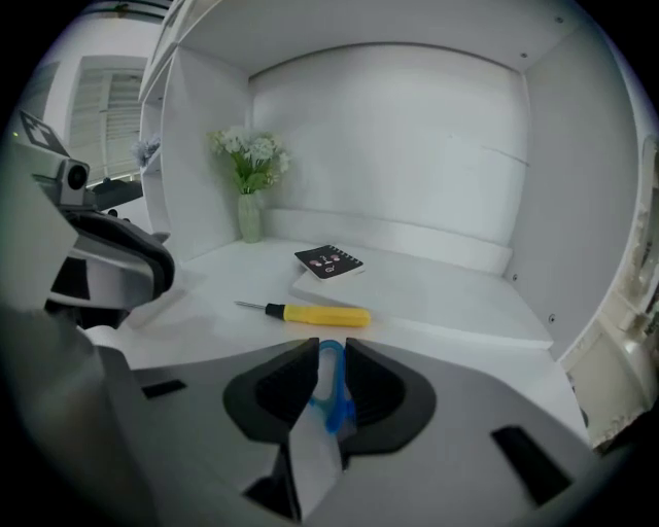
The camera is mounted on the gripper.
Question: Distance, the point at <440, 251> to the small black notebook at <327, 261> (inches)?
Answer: 9.5 in

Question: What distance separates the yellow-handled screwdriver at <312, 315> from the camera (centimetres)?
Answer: 15.6 cm

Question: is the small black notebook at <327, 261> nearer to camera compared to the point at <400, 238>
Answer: yes

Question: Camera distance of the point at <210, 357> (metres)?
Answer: 0.111 m

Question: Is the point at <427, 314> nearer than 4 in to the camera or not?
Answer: no

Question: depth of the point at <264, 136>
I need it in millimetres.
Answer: 244 mm

